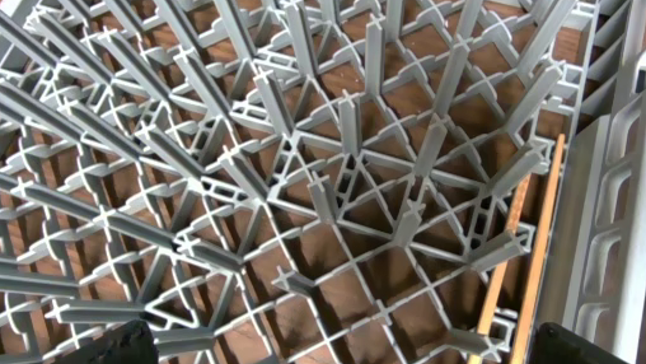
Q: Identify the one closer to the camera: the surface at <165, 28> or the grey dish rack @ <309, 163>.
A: grey dish rack @ <309, 163>
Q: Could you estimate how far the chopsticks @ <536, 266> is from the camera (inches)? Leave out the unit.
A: 10
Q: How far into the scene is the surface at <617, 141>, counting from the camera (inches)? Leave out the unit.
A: 10
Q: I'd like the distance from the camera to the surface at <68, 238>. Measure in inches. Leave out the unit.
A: 13
